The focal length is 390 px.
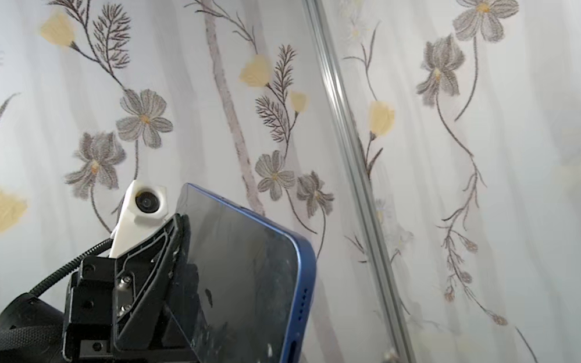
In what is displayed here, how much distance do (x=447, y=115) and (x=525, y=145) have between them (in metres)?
0.140

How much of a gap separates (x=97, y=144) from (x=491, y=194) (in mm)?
701

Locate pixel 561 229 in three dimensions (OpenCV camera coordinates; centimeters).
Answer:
(40.7, 6.6, 63.6)

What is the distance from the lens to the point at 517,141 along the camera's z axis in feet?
2.162

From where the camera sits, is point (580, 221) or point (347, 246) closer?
point (580, 221)

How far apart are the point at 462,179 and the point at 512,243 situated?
0.128m

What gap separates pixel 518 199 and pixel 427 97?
0.755 feet

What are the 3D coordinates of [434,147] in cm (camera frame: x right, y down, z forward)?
(27.4, -6.4, 78.5)

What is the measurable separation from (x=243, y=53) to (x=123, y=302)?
69.1 cm

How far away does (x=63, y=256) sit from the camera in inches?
25.64

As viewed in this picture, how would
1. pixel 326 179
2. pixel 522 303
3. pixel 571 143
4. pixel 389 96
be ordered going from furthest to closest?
pixel 326 179 > pixel 389 96 > pixel 522 303 > pixel 571 143

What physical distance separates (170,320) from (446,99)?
65.0cm

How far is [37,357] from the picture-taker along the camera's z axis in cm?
29.0

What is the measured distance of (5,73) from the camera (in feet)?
2.077

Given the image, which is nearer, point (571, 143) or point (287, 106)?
point (571, 143)

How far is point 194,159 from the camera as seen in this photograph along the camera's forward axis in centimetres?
78.3

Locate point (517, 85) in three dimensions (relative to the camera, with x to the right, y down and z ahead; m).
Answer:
(0.350, -0.142, 0.640)

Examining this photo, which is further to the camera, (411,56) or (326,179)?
(326,179)

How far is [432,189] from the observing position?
2.660 ft

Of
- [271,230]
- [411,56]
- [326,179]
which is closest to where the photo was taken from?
[271,230]

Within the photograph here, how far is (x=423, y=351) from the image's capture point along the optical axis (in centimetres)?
92.6

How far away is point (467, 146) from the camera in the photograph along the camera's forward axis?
2.391ft

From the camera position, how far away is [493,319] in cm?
76.3
